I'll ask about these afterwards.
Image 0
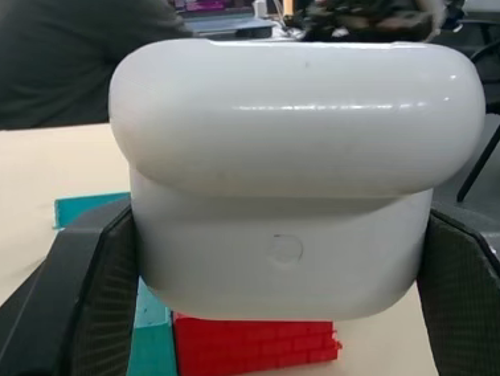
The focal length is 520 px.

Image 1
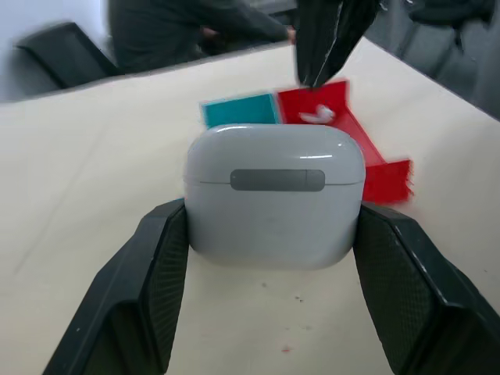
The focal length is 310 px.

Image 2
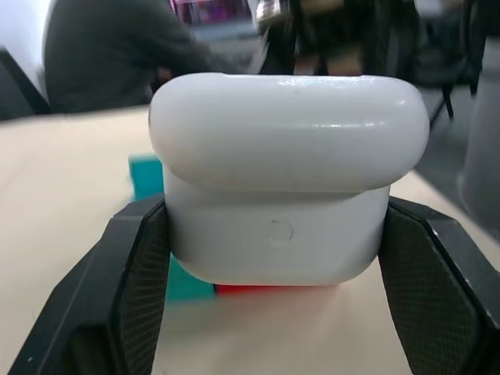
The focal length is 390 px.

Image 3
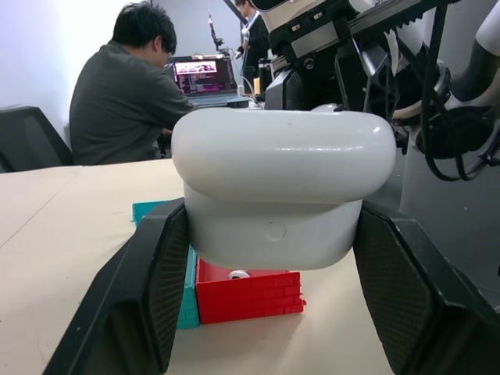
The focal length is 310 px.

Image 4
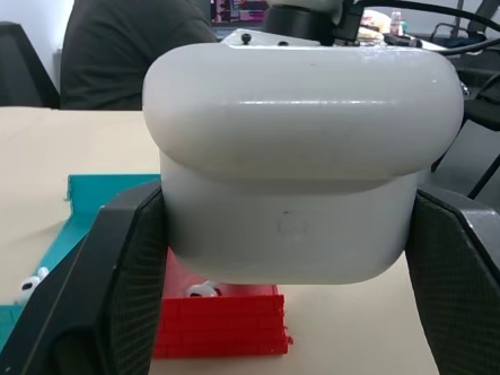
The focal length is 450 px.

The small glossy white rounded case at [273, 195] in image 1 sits 84 mm from the camera.
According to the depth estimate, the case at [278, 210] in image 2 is 82 mm from the camera.
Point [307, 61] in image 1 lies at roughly 127 mm from the camera.
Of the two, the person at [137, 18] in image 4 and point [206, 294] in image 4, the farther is the person at [137, 18] in image 4.
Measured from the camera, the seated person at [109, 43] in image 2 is 892 mm away.
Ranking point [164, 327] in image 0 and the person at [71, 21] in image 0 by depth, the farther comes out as the person at [71, 21] in image 0.
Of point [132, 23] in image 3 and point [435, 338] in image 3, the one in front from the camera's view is point [435, 338] in image 3.
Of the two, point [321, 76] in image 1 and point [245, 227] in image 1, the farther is point [321, 76] in image 1.
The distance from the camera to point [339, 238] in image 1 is 88 mm.
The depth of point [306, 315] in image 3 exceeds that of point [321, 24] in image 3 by 84 mm.
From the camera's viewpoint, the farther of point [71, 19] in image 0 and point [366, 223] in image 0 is point [71, 19] in image 0.
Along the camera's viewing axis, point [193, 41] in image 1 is 866 mm out.
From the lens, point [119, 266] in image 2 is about 65 mm away.
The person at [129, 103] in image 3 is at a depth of 905 mm.
